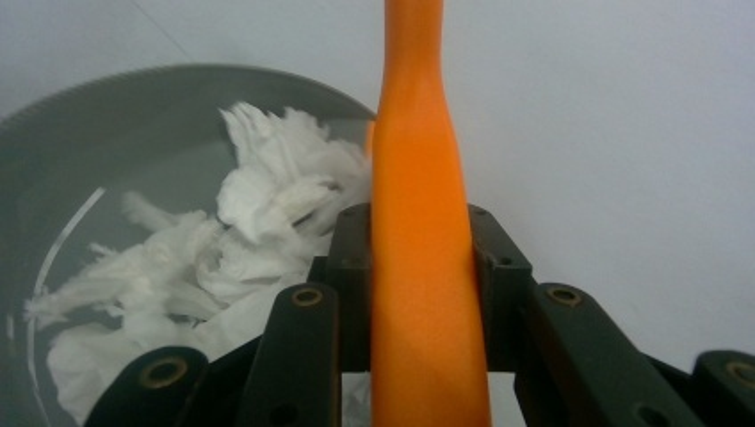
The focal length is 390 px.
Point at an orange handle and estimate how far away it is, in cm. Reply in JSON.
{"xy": [428, 347], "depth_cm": 7.4}
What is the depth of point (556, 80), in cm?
20.7
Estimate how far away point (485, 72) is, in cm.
21.0
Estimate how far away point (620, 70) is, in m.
0.211
